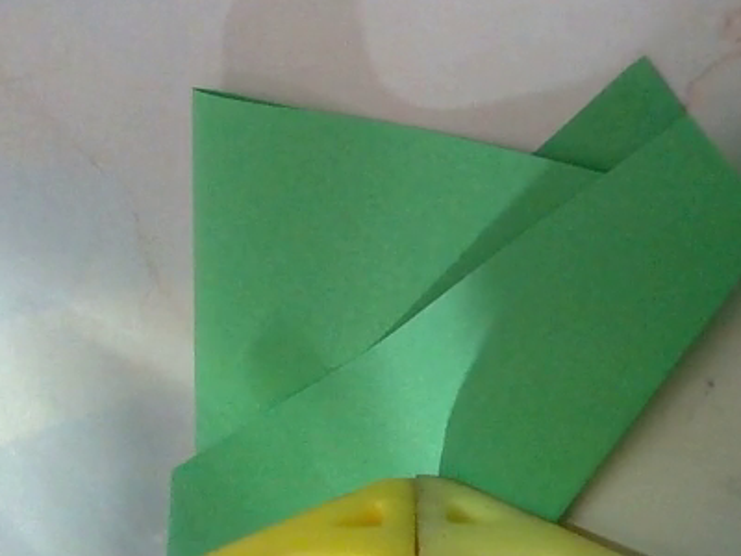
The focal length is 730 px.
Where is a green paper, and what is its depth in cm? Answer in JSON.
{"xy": [525, 358], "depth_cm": 7.8}
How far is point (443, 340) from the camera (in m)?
0.086
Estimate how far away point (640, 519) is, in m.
0.073
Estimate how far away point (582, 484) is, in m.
0.076
